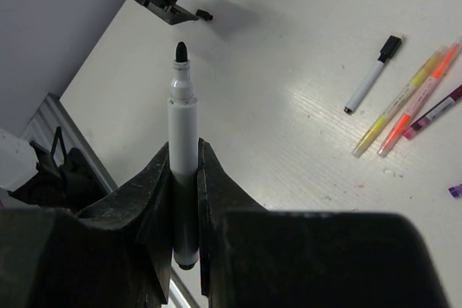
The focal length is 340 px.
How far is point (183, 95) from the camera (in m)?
0.096
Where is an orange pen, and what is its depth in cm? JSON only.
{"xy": [415, 104], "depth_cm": 36.7}
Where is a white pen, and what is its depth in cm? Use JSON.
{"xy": [181, 103], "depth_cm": 9.7}
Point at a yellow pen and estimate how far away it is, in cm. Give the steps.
Location: (431, 64)
Edge pixels: (353, 155), (444, 47)
Span in pixels = sqrt((444 - 353)**2 + (155 - 47)**2) = 141 px
True span ~ 15.5 cm
Distance from the camera = focal length * true span / span in pixels = 340 * 15.5 / 141 = 37.4 cm
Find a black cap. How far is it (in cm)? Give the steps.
Location: (394, 42)
Edge pixels: (382, 61), (397, 37)
Span in pixels = sqrt((397 - 382)**2 + (61 - 37)**2) = 28 px
True span ~ 3.3 cm
Distance from the camera = focal length * true span / span in pixels = 340 * 3.3 / 28 = 40.1 cm
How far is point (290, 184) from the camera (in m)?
0.425
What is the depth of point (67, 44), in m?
0.767
